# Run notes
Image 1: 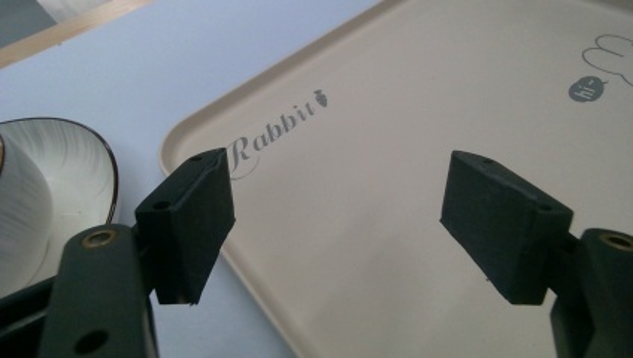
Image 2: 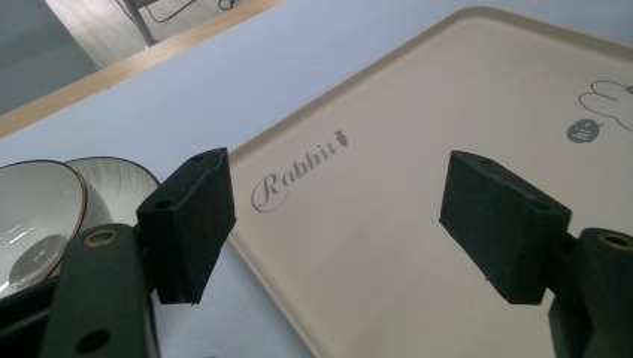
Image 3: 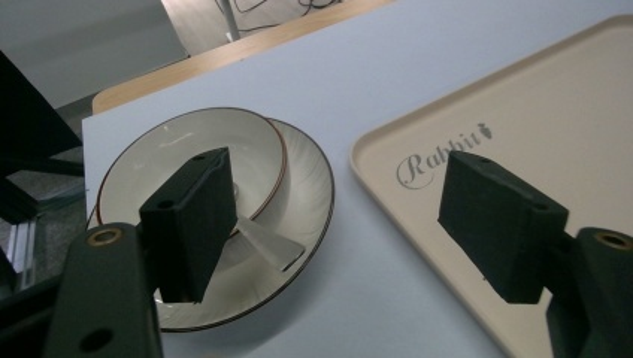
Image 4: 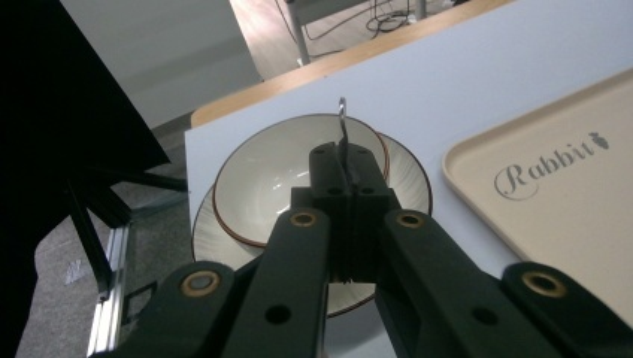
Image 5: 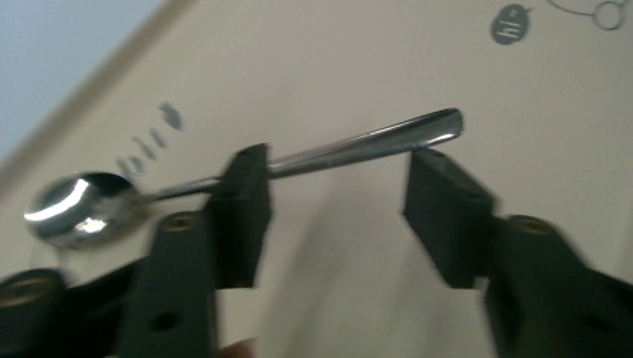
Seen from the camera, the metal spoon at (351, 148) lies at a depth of 5.1 inches.
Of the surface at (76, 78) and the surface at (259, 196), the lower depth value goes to the surface at (259, 196).
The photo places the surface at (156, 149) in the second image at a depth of 12.0 inches.
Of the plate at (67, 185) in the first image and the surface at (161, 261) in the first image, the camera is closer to the surface at (161, 261) in the first image.
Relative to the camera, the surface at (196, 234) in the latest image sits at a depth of 2.8 inches.
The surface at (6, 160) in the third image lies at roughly 41.1 inches from the camera.
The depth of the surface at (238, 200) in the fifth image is 3.0 inches.
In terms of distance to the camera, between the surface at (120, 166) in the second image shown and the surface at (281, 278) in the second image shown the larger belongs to the surface at (120, 166) in the second image shown.
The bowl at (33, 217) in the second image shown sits 8.5 inches from the camera.
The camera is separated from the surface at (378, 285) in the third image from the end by 8.3 inches.
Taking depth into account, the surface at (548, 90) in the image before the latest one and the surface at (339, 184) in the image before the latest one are 12.7 inches apart.
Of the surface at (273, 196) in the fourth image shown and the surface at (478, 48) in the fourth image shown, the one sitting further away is the surface at (478, 48) in the fourth image shown.
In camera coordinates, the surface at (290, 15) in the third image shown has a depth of 82.0 inches.
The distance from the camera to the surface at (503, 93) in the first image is 9.3 inches.
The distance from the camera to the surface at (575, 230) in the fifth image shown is 5.2 inches.
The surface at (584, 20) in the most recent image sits 6.9 inches from the camera.
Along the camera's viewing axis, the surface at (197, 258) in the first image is 3.3 inches out.
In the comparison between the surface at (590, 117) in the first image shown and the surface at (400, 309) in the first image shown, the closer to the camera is the surface at (400, 309) in the first image shown.
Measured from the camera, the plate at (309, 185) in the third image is 9.9 inches away.
